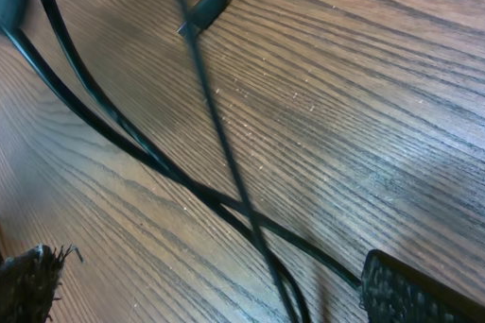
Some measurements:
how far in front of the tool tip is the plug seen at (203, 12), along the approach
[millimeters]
161mm
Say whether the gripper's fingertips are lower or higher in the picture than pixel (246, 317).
higher
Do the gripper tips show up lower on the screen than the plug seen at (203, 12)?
yes
